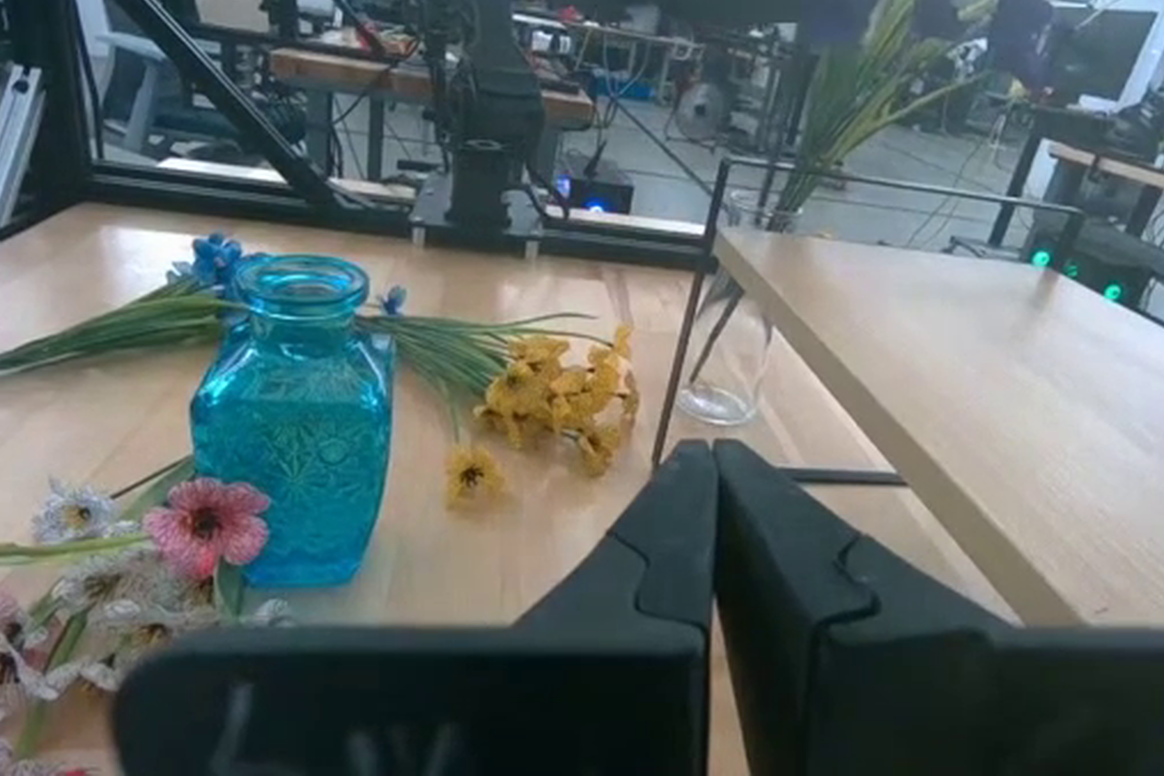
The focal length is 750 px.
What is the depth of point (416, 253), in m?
0.675
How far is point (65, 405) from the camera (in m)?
0.384
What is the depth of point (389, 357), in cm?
30.3
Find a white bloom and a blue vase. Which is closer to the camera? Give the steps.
White bloom: at (76, 515), depth ≈ 29.7 cm
Blue vase: at (292, 405), depth ≈ 25.7 cm
Compare the depths: 25.7 < 29.7
Answer: blue vase
